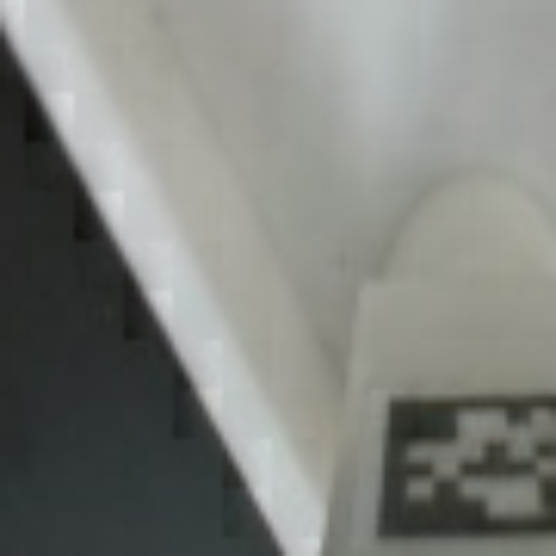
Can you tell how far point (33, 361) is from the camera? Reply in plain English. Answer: The distance between the camera and point (33, 361) comes out to 17.0 cm.
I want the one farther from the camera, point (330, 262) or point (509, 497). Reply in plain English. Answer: As for point (330, 262) and point (509, 497), the farther away is point (330, 262).
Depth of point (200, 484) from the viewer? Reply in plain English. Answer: The distance between the camera and point (200, 484) comes out to 16.9 cm.
